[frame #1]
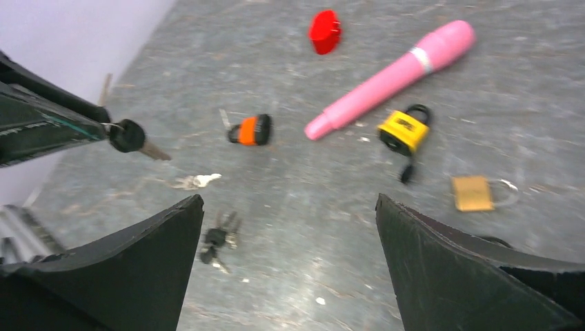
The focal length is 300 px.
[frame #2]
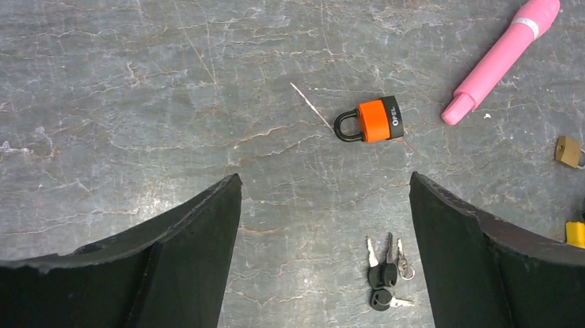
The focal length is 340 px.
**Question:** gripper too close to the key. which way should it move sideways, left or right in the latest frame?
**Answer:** Left.

